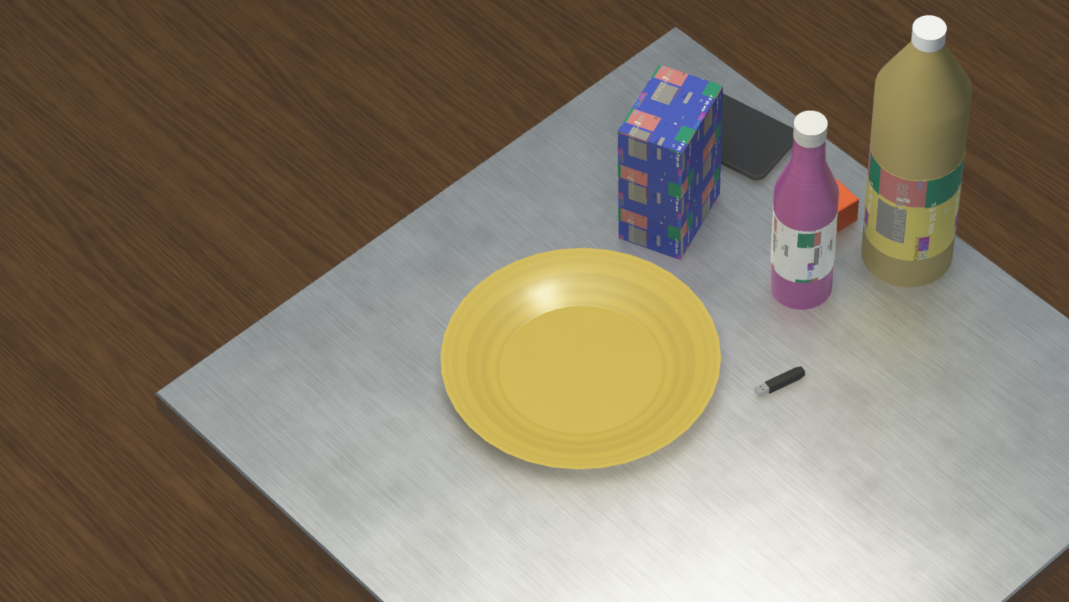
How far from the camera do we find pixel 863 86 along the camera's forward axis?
4484 millimetres

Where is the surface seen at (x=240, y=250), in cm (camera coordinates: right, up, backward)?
(-39.7, 6.9, -432.5)

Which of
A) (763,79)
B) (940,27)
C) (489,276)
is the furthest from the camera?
(763,79)

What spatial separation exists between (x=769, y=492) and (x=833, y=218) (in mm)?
262

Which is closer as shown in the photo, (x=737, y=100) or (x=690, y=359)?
(x=690, y=359)

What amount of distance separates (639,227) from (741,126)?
0.593 ft

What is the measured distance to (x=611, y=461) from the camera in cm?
291.2

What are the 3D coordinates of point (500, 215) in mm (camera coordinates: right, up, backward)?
(-33, 84, -3129)

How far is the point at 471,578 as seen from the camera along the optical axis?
2.86 metres

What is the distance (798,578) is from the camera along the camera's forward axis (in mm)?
2853

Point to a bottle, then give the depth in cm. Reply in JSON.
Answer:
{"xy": [916, 160], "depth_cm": 291.7}

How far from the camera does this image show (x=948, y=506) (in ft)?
9.51

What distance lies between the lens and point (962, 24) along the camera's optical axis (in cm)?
455.5

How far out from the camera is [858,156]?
4.40 meters

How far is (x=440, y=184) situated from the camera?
439.0cm

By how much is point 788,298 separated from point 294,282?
1371 millimetres

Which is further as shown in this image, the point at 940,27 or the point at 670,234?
the point at 670,234

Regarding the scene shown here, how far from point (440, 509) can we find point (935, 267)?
53.4 centimetres
